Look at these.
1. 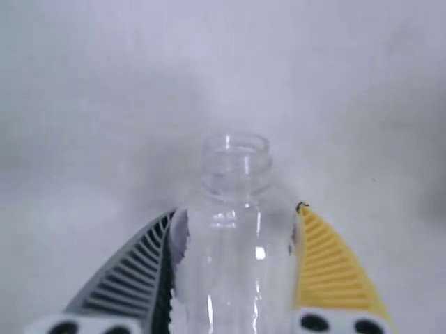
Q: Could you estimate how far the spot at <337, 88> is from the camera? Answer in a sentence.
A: It's roughly 12.2 cm from the lens.
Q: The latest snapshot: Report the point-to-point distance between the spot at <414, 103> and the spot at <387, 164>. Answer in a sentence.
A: My estimate is 2.6 cm.
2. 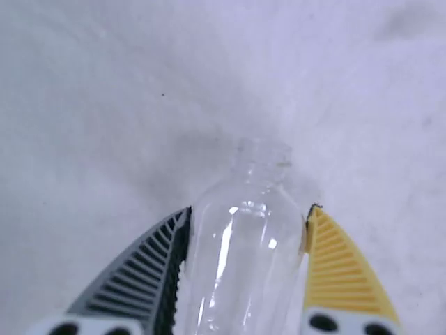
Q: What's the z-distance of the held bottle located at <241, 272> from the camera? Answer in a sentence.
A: It's roughly 12.0 cm from the lens.
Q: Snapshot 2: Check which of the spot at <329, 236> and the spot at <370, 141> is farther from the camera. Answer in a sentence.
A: The spot at <370, 141>, it's more distant.
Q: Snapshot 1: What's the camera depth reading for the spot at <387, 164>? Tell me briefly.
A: Roughly 13.1 cm.
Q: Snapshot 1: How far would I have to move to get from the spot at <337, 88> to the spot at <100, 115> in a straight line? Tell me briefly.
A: Around 9.3 cm, point to point.
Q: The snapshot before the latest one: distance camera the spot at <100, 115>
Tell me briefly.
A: About 12.5 cm.
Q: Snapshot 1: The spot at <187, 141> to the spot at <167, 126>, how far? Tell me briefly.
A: approx 1.0 cm
